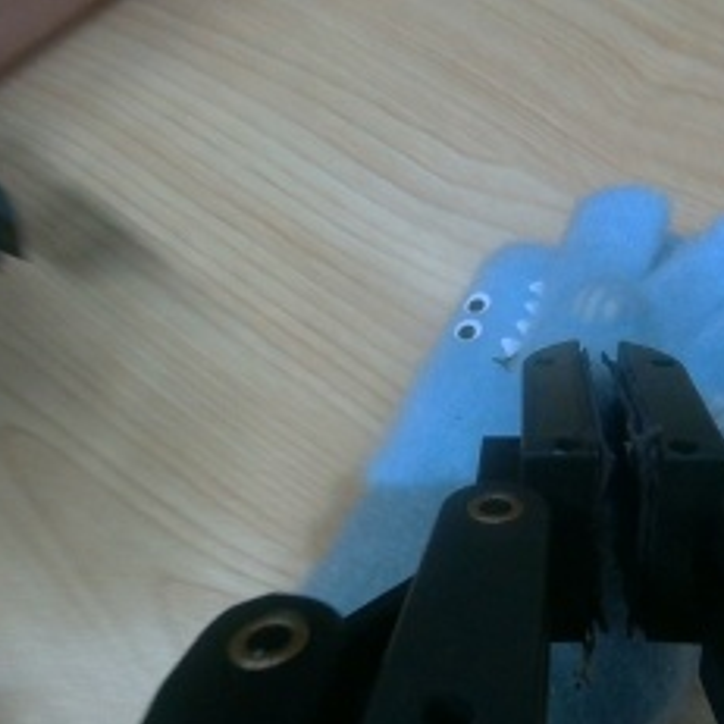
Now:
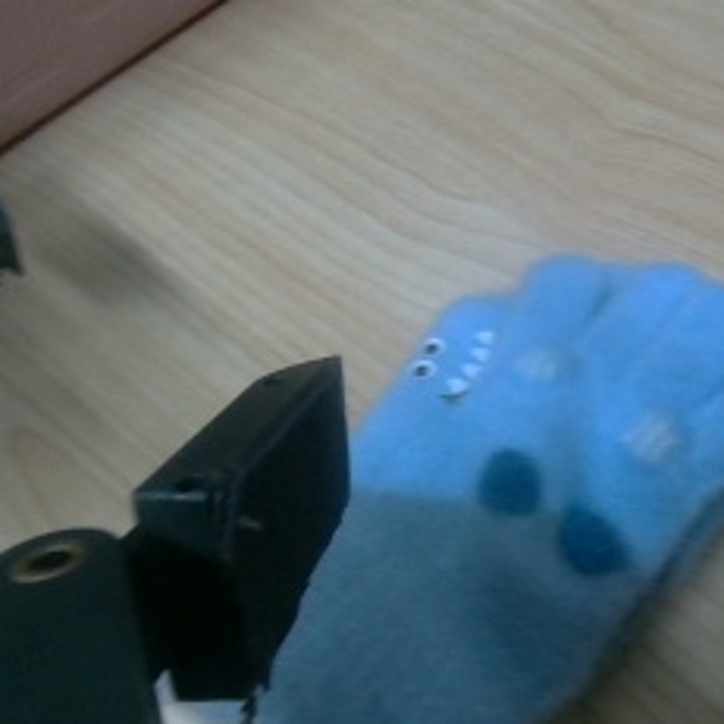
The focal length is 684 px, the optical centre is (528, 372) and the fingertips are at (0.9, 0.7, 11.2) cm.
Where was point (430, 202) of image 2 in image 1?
[454, 165]
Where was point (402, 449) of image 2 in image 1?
[454, 428]
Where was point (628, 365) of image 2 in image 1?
[701, 327]
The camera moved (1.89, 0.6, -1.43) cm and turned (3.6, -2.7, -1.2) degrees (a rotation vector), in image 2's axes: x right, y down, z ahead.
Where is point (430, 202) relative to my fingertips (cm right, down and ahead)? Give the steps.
In image 1: (454, 165)
Lens distortion: small
Corrected for the turn = (454, 165) rotated by (-3.6, 2.7, 1.2) degrees = (491, 211)
Parallax in x = 491 − 430 = 61 px
Pixels from centre = 491 − 528 = -37 px
Depth = (focal length × move right − pixels from centre × move ahead) ÷ parallax = (684 × 1.89 − (-37) × (-1.43)) ÷ 61 = (1292.76 − 52.91) ÷ 61 = 1239.85 ÷ 61 = 20.3 cm
Right of the camera = (x − centre x) × depth ÷ focal length = (430 − 528) × 20.3 ÷ 684 = -2.9 cm
Down from the camera = (y − centre y) × depth ÷ focal length = (202 − 372) × 20.3 ÷ 684 = -5.0 cm
From the fingertips = (right, down, depth) − fingertips = (-2.9, -5.0, 20.3) − (0.9, 0.7, 11.2) = (-3.8, -5.7, 9.1) cm
Between the fingers? no
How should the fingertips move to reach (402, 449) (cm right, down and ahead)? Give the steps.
In image 1: (454, 428)
Lens distortion: small
Corrected for the turn = (454, 428) rotated by (-3.6, 2.7, 1.2) degrees = (484, 470)
Parallax in x = 484 − 402 = 82 px
Pixels from centre = 484 − 528 = -44 px
Depth = (focal length × move right − pixels from centre × move ahead) ÷ parallax = (684 × 1.89 − (-44) × (-1.43)) ÷ 82 = (1292.76 − 62.92) ÷ 82 = 1229.84 ÷ 82 = 15.0 cm
Right of the camera = (x − centre x) × depth ÷ focal length = (402 − 528) × 15.0 ÷ 684 = -2.8 cm
Down from the camera = (y − centre y) × depth ÷ focal length = (449 − 372) × 15.0 ÷ 684 = 1.7 cm
From the fingertips = (right, down, depth) − fingertips = (-2.8, 1.7, 15.0) − (0.9, 0.7, 11.2) = (-3.7, 1.0, 3.8) cm
Between the fingers? no
